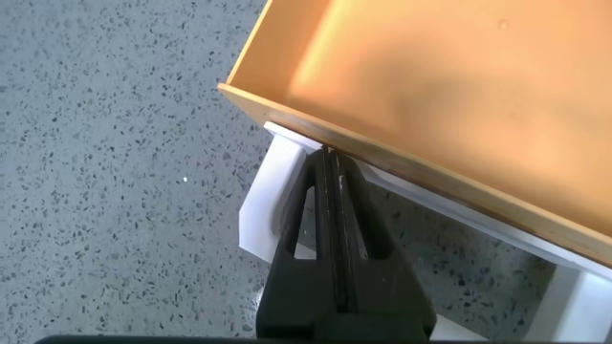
- How far is the surface at (293, 219) from where the picture was taken?
A. 5.6 cm
B. 9.8 cm
- B
- Depth of the white rectangular loop handle @ (277, 186) from the viewer?
A. 14.0 cm
B. 27.1 cm
C. 7.2 cm
- A
- What is the depth value of the surface at (226, 269)?
A. 33.9 cm
B. 8.7 cm
C. 4.4 cm
D. 17.1 cm
- D
- Ranking the surface at (86, 161) and the surface at (539, 41) by distance from the camera, which comes out farther?
A. the surface at (86, 161)
B. the surface at (539, 41)
- A
- What depth would a depth sensor at the camera report for the surface at (358, 20)?
A. 5.9 cm
B. 30.4 cm
C. 17.6 cm
D. 10.2 cm
- C
